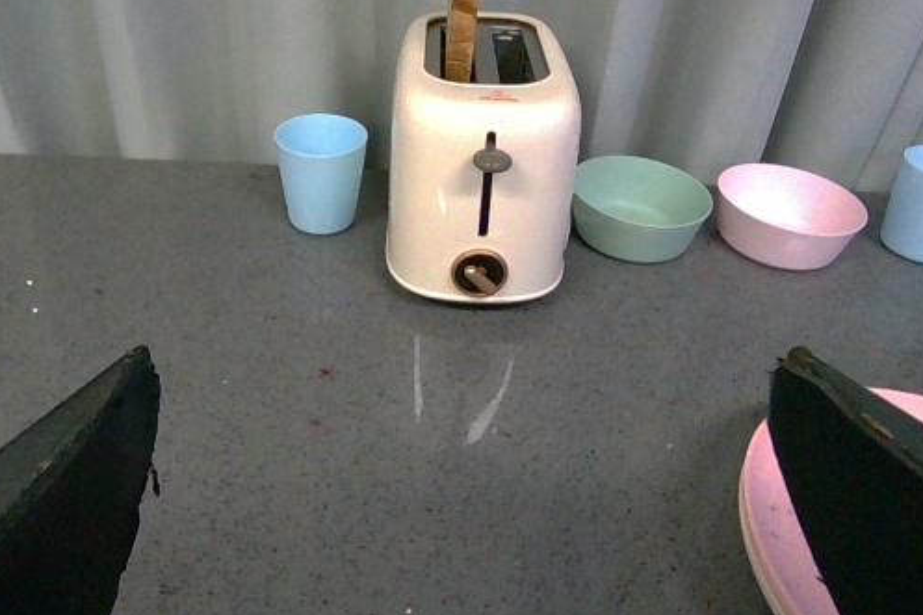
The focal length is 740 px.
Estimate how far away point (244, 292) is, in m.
0.570
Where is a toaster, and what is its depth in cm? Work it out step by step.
Pixel: (483, 147)
Edge pixels: (390, 153), (576, 162)
Span in pixels = √((576 - 390)² + (162 - 153)²) = 186 px
Real span ≈ 12.7 cm
Distance = focal length × real span / span in pixels = 740 × 12.7 / 186 = 50.5 cm
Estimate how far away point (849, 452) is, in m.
0.083
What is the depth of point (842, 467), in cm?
8.5
